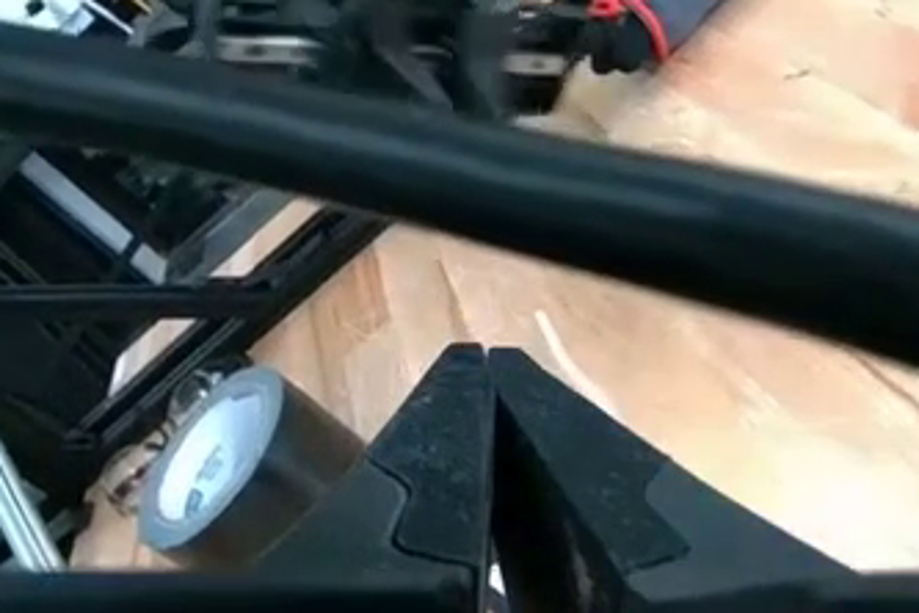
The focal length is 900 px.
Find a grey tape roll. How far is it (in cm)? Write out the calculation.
Pixel: (260, 448)
Edge pixels: (157, 551), (310, 399)
Size in pixels = √((310 − 157)² + (551 − 399)²) = 216 px
True size ≈ 10.0 cm
Depth = focal length × true size / size in pixels = 900 × 10.0 / 216 = 41.7 cm
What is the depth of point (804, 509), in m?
0.296
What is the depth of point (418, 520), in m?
0.064
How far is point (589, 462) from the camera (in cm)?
7.4
